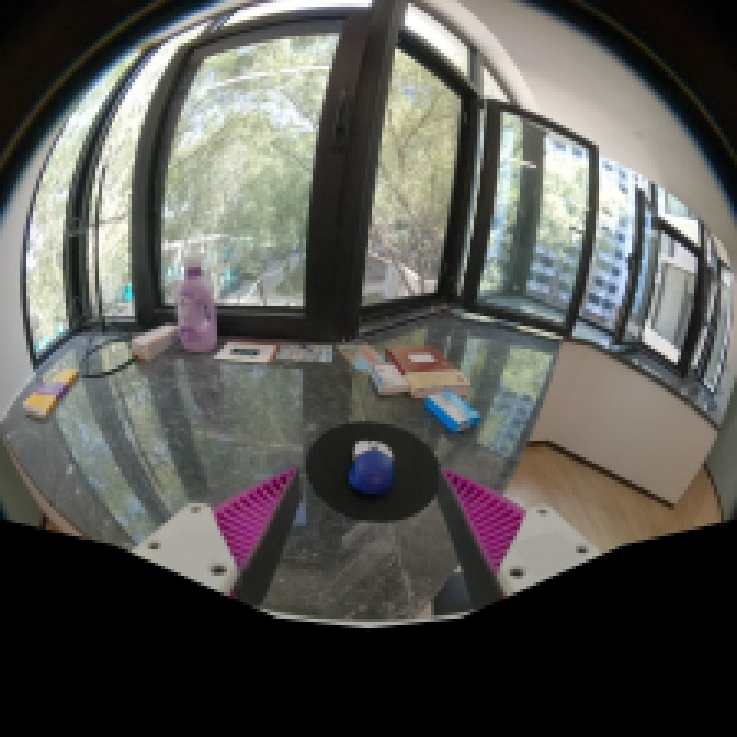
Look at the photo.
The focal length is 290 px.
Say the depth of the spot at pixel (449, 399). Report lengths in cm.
It's about 60.1 cm away.

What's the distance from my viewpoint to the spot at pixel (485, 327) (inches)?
Somewhere near 47.4 in.

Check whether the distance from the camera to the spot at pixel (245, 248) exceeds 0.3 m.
yes

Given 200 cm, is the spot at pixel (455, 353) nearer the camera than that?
yes

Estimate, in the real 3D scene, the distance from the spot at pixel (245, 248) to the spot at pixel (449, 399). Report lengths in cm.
68.5 cm

